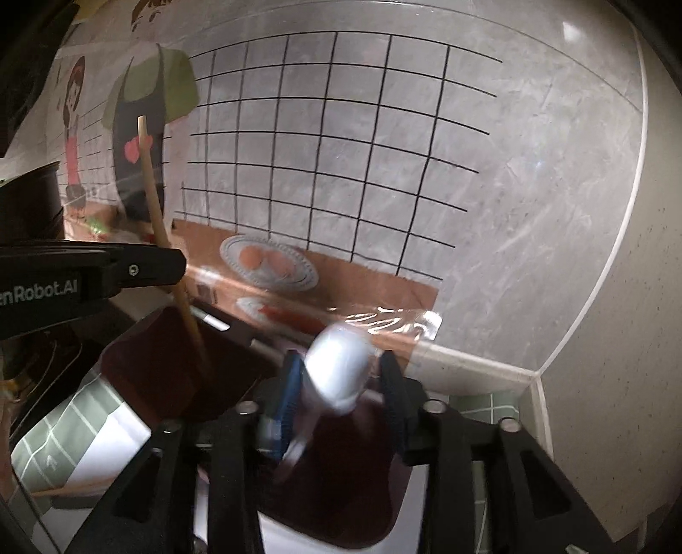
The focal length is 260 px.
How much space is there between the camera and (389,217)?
19.3 cm

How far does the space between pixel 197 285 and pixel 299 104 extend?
0.240 metres

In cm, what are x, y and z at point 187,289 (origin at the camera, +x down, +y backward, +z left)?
(0.1, -30.4, 20.0)

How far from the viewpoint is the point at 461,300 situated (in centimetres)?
20.8

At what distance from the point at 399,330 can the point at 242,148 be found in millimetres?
221

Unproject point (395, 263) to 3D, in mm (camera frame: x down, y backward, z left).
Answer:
(-21, -212, -46)

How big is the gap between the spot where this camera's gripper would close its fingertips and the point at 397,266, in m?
0.110

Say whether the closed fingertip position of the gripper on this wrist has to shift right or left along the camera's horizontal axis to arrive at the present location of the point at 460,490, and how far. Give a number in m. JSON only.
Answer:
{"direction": "right", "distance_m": 0.028}

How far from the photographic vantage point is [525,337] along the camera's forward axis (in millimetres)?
202

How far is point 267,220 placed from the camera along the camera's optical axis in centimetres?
23.0

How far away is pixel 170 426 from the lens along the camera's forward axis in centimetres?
6.3

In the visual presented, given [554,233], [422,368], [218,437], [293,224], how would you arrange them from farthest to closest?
1. [422,368]
2. [293,224]
3. [554,233]
4. [218,437]

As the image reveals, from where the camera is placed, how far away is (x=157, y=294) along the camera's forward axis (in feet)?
1.051

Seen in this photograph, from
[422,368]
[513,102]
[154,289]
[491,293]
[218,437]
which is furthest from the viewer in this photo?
[154,289]

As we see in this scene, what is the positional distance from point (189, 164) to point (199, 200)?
0.139ft

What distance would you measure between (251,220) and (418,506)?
0.982 feet

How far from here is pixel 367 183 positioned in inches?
7.29

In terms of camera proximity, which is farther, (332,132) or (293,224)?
(293,224)

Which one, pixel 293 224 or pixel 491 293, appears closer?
pixel 491 293

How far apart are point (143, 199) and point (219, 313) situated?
256 millimetres

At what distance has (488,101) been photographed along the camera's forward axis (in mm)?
122

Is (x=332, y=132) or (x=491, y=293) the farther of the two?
(x=491, y=293)

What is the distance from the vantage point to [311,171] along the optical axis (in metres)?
0.195

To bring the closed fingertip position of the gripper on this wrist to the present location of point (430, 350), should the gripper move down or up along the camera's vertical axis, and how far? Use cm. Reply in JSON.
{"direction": "down", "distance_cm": 2.2}

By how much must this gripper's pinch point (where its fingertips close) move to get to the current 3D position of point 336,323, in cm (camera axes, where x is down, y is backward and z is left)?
(-0.3, -12.4, 0.5)

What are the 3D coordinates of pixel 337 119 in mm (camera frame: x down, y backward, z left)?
(-125, -164, 2)

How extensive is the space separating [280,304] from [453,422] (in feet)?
0.728
